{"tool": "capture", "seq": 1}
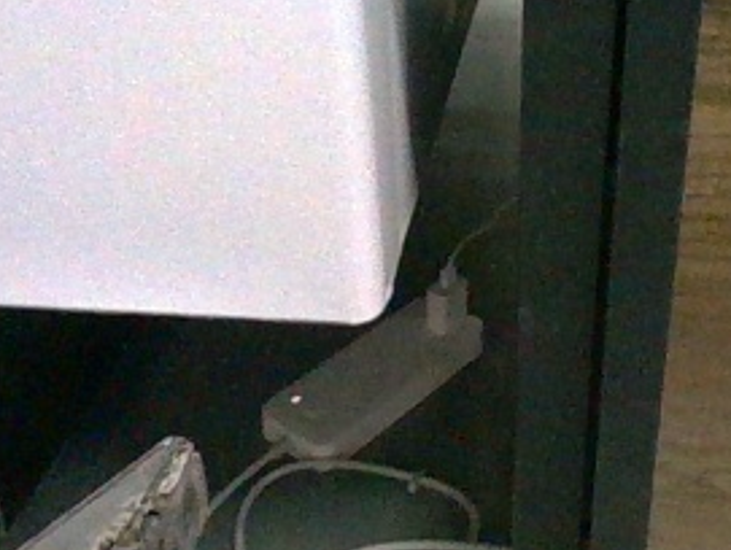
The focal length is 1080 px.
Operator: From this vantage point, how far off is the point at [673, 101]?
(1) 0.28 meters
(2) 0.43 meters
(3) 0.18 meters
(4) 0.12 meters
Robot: 2
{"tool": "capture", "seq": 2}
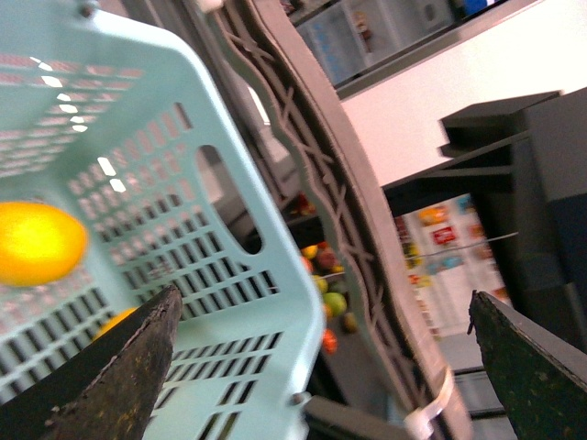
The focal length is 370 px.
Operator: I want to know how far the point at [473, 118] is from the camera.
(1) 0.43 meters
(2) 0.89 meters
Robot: 2
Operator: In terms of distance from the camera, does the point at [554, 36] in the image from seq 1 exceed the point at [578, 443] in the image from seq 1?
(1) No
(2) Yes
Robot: 1
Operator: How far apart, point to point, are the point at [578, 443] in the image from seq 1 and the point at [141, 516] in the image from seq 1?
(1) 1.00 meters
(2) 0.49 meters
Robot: 2
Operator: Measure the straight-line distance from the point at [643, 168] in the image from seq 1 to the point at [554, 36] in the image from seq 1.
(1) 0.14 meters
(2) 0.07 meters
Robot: 2
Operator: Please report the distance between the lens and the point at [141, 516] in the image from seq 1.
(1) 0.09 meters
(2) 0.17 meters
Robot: 1
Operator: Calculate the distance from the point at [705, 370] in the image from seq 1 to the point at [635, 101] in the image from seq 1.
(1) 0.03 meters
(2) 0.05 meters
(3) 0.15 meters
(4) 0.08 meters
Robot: 3
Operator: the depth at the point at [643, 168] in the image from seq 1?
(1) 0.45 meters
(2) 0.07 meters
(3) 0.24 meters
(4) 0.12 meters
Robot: 1
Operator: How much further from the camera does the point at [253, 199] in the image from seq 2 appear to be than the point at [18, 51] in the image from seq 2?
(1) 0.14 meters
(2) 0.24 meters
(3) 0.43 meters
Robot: 1
